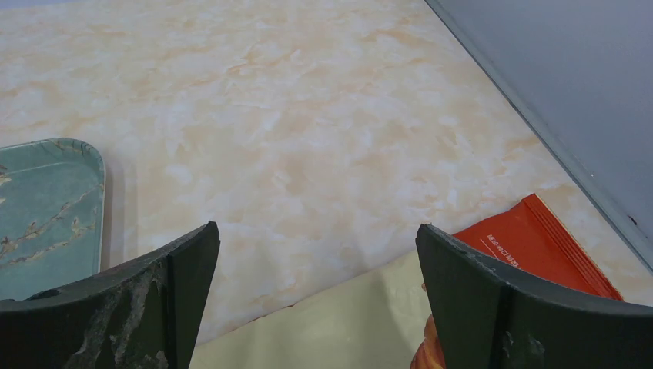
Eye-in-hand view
How far is the orange snack packet at (x=531, y=238) beyond where the jaws currently end, along the gripper axis, in cm? Answer: Approximately 3.1 cm.
State the distance between the gripper fingertips and the beige packet at (x=331, y=323). (in cm) Answer: Approximately 6.6 cm.
How far to the left or right of where the gripper is pointing is the orange snack packet at (x=531, y=238), in cm? Answer: Right: 13.7 cm.
